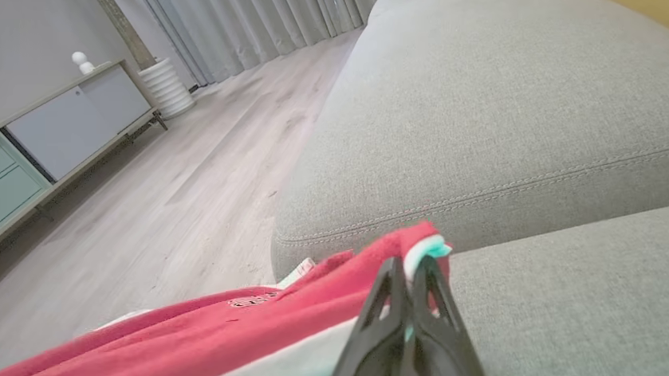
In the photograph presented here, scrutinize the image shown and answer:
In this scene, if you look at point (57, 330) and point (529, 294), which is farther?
point (57, 330)

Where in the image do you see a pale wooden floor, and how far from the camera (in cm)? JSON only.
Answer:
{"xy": [158, 189], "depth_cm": 196.6}

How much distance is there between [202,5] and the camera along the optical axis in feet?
11.641

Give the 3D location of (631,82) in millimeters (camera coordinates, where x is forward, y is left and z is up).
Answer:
(363, -298, 110)

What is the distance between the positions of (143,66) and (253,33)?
90.8 cm

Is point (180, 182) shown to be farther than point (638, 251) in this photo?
Yes

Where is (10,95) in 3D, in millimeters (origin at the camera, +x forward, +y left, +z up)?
(2447, 1727, 488)

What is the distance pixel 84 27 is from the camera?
3002mm

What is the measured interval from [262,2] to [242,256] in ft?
9.370

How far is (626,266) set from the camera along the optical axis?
0.186m

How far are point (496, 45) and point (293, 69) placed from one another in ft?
8.209

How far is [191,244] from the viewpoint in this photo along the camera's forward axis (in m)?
1.326

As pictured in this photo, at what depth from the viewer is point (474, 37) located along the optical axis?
25.22 inches

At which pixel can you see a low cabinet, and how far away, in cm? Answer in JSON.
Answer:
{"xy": [14, 150], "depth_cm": 202.8}

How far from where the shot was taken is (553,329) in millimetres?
171

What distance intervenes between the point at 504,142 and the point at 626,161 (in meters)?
0.111

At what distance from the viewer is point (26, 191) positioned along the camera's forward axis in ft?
6.629

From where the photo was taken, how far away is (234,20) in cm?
356.1

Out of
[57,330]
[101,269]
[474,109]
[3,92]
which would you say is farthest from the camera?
[3,92]
